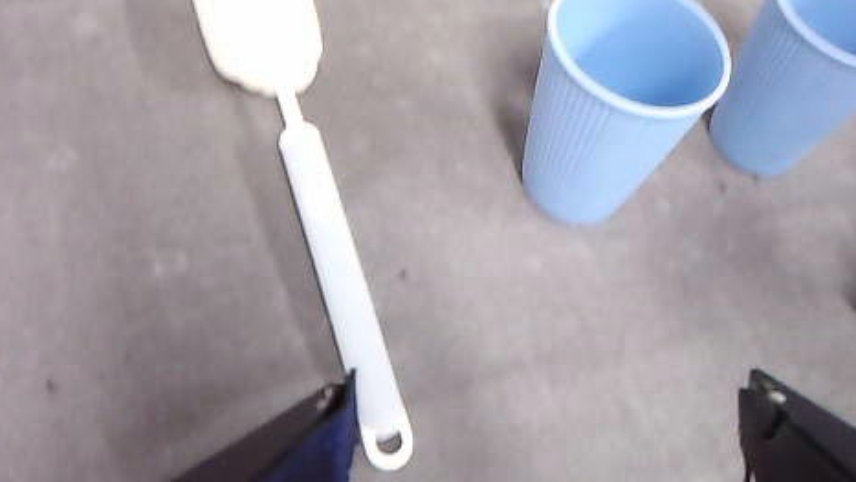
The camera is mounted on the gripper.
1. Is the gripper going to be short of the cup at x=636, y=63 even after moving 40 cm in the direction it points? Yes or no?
no
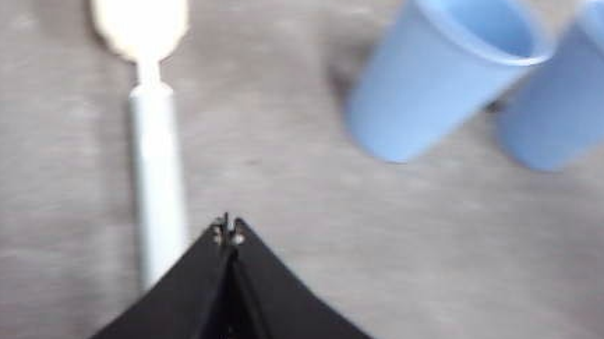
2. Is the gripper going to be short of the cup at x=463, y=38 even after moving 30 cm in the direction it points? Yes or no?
no
